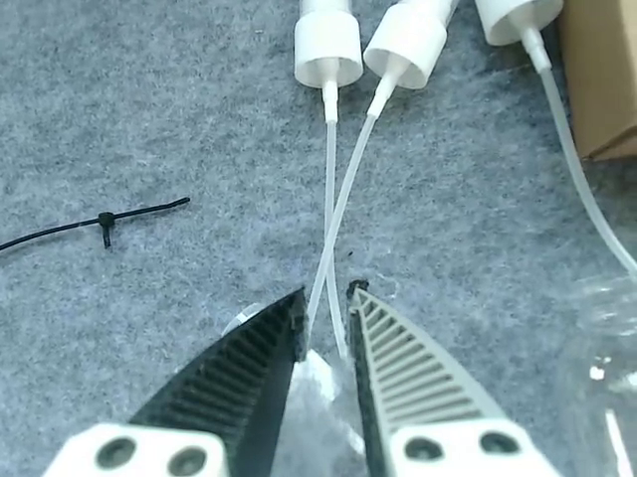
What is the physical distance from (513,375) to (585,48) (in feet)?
0.333

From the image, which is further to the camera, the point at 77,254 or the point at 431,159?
the point at 77,254

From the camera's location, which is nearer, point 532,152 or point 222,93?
point 532,152

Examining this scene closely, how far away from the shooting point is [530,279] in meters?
0.147

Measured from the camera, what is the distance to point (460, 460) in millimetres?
70

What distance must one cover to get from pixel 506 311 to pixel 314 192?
0.076 m

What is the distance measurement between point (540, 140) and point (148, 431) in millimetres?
141

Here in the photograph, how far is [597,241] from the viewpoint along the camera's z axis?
144 millimetres

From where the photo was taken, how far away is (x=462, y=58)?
15.5 centimetres

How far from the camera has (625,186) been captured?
5.63 inches

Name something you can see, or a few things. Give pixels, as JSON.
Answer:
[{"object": "black cable tie", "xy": [105, 224]}]

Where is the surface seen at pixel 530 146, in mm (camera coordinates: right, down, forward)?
(70, -30, 149)

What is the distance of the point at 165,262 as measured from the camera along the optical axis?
17.0cm

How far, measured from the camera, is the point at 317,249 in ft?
0.523

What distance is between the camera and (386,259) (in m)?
0.155

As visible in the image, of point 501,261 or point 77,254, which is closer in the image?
point 501,261

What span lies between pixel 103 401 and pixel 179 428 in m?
0.111

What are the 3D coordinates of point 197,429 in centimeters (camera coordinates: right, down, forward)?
(-2.2, 3.4, 8.1)
